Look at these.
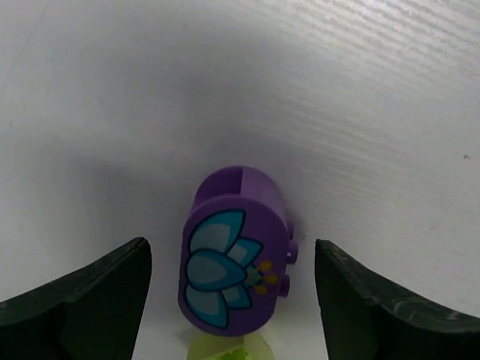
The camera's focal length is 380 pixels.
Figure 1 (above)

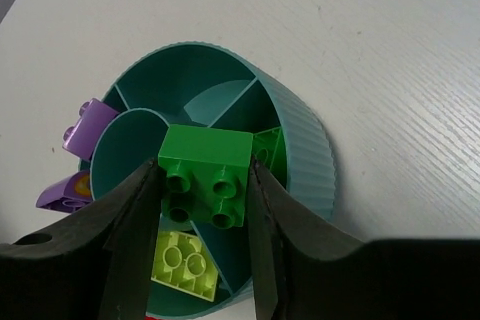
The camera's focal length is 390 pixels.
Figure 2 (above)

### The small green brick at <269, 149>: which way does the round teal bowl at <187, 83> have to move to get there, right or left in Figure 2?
right

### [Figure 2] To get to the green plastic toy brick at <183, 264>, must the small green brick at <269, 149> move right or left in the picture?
left

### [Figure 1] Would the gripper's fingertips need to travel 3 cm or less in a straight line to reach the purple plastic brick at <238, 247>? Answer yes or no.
yes

